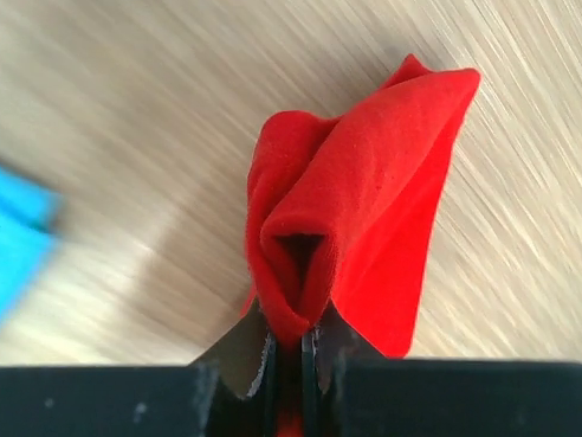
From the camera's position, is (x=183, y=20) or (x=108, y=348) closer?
(x=183, y=20)

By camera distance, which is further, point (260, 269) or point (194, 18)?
point (194, 18)

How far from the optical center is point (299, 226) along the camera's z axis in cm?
11.5

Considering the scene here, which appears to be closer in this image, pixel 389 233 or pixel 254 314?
pixel 254 314

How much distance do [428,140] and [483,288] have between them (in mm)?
169

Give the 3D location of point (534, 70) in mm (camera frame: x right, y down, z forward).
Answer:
(167, -101, 315)

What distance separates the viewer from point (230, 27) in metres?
0.249

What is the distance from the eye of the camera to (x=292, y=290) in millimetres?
116

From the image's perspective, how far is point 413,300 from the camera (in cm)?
31.6

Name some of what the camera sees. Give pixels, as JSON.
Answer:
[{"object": "red cloth", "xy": [363, 203]}]

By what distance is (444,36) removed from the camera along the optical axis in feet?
0.945

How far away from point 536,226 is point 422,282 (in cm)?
11.2

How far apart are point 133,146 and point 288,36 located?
0.339 ft

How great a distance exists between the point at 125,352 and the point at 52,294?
5.4 centimetres

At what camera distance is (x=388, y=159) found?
0.193 m

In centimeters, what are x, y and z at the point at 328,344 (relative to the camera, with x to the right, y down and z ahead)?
(0.8, 2.6, 9.4)

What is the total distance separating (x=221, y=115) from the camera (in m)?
0.259

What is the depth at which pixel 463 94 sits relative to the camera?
0.270 m
